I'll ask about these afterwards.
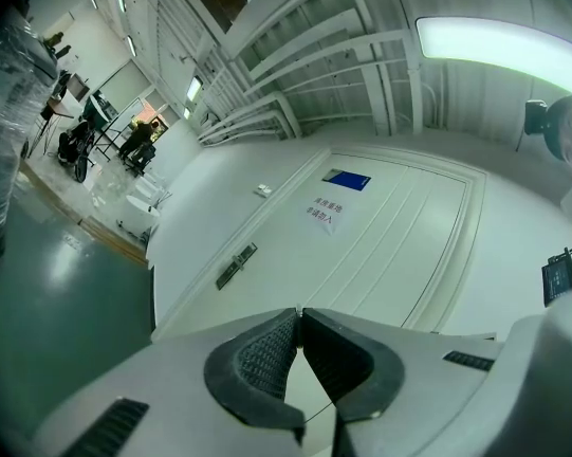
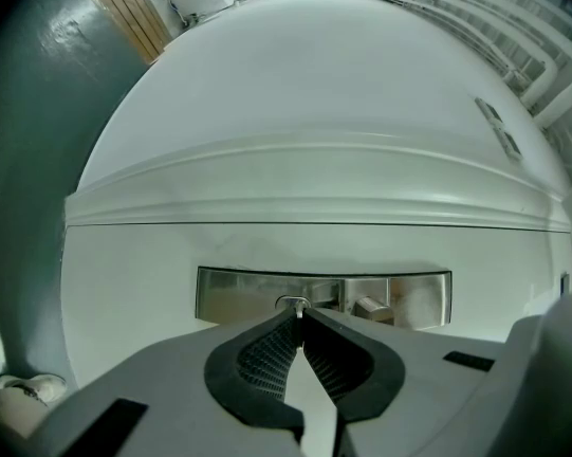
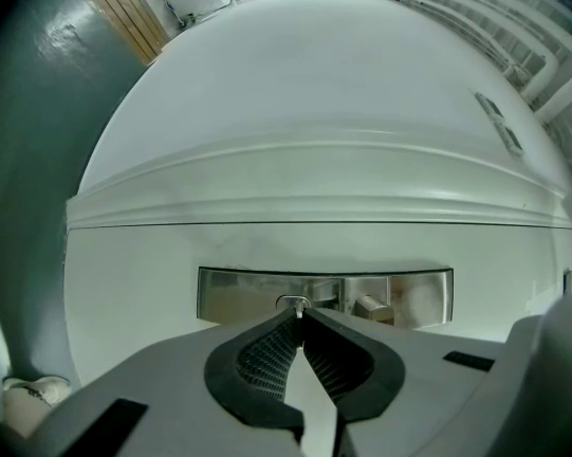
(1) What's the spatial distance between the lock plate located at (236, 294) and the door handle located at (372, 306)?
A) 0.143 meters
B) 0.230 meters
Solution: A
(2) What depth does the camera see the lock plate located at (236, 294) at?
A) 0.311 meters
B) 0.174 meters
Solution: B
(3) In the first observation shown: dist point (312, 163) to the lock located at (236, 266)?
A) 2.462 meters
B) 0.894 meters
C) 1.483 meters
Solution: B
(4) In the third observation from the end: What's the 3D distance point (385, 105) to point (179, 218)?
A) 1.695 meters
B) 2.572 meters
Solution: B
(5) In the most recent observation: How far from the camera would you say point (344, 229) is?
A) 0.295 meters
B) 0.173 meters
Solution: B
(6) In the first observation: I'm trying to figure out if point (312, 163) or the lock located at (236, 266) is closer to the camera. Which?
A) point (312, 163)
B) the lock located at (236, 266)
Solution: B
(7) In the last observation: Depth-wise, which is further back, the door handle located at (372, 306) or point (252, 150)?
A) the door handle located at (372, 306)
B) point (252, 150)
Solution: B
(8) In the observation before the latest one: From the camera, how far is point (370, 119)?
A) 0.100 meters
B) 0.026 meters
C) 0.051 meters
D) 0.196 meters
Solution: D
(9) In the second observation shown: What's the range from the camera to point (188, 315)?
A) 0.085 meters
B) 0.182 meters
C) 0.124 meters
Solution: B
